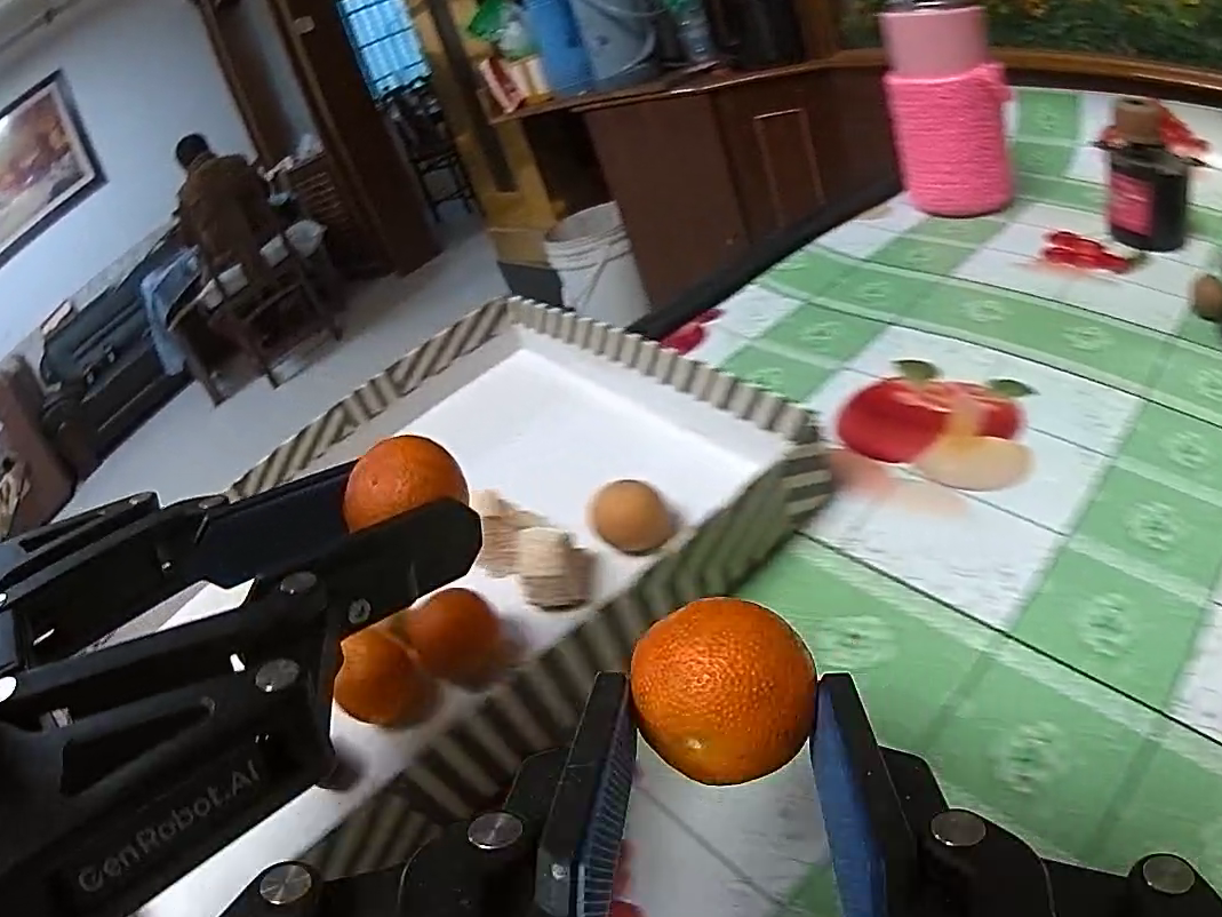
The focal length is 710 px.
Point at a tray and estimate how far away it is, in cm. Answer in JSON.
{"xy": [590, 391], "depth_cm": 34.1}
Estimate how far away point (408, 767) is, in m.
0.167
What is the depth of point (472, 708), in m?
0.177
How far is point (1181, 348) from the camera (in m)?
0.279
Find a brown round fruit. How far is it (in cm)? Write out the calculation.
Position in the image: (629, 515)
Edges: (609, 546), (655, 487)
Size in pixels = sqrt((655 - 609)^2 + (546 - 487)^2) = 75 px
Physical size ≈ 2.6 cm
Depth = focal length * physical size / size in pixels = 710 * 2.6 / 75 = 24.6 cm
